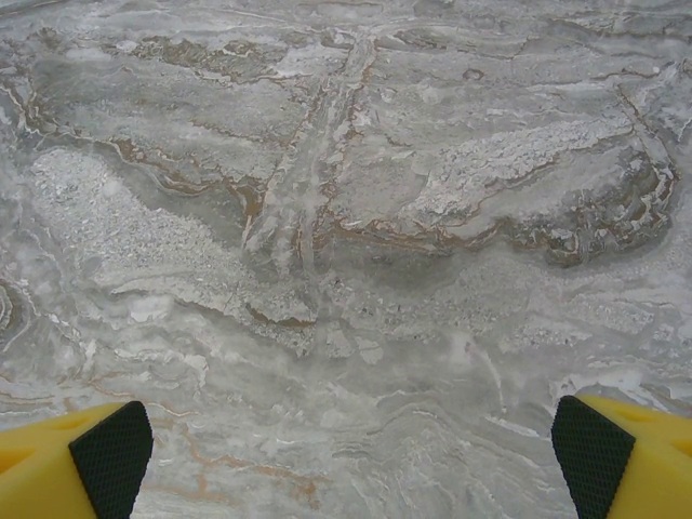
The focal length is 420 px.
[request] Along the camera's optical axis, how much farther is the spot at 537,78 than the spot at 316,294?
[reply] 2.2 in.
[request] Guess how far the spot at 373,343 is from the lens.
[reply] 8.7 in.
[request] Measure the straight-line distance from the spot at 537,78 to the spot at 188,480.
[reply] 12.8 in.
